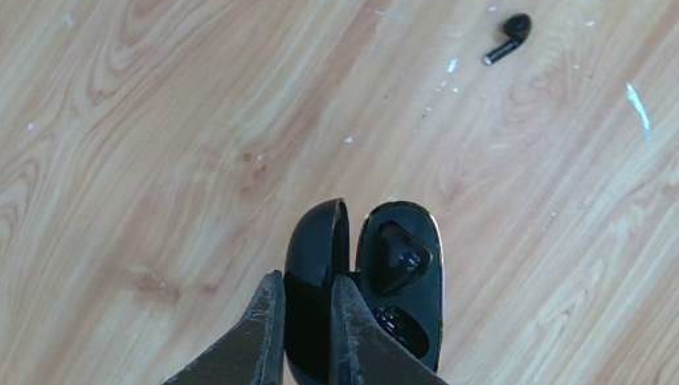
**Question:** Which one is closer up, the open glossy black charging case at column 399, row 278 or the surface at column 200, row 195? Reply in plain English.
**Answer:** I'd say the open glossy black charging case at column 399, row 278.

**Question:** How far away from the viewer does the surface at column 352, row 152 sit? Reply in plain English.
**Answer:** It's about 12.8 inches away.

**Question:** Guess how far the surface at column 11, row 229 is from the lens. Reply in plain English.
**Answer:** The depth is 12.8 inches.

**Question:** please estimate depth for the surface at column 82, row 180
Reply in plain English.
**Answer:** The surface at column 82, row 180 sits about 12.8 inches away.

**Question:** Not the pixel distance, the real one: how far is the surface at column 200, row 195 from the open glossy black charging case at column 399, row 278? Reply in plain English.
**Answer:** About 7.8 inches apart.

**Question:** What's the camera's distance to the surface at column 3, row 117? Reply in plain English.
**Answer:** 12.8 inches from the camera.

